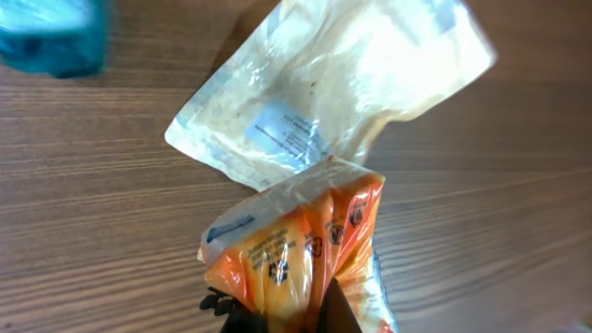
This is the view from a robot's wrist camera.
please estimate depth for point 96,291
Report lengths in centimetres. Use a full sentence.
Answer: Measured from the camera, point 96,291 is 22.2 cm away.
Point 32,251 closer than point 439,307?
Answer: Yes
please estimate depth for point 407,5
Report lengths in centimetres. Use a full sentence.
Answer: Looking through the camera, point 407,5 is about 25.9 cm away.
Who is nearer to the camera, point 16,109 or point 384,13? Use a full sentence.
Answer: When point 16,109 and point 384,13 are compared by distance to the camera, the closer is point 16,109.
